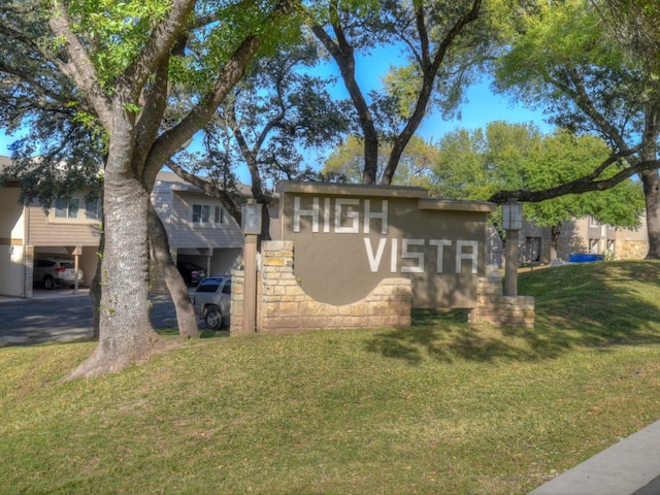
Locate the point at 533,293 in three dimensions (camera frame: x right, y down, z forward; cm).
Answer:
(662, 149, 2231)

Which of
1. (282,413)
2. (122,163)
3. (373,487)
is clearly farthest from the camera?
(122,163)

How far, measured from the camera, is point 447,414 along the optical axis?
7406mm

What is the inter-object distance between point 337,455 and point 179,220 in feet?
98.9

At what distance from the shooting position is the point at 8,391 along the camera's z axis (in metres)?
9.22

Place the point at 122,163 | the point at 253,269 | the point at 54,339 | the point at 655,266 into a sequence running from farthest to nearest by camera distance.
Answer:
the point at 655,266 → the point at 54,339 → the point at 253,269 → the point at 122,163

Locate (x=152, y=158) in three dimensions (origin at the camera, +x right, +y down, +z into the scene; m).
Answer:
(-2.53, -1.27, 9.77)

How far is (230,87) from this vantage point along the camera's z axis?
10.2 m

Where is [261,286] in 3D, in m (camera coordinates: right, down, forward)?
(-1.14, 0.64, 11.39)

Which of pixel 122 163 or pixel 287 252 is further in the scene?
pixel 287 252

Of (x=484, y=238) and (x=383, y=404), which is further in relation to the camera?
(x=484, y=238)

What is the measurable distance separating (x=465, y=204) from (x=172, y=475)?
8279 mm

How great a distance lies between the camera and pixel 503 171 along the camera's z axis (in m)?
48.5

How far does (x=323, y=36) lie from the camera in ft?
58.4

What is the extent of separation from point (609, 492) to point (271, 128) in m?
15.6

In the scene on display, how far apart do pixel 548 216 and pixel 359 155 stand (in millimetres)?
14255

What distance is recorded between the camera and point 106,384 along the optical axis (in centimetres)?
862

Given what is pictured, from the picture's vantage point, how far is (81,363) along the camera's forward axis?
959cm

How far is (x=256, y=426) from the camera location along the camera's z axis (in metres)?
7.05

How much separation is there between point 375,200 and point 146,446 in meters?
6.84

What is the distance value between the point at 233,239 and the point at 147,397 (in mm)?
30286

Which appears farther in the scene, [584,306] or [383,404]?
[584,306]

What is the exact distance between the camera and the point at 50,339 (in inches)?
757
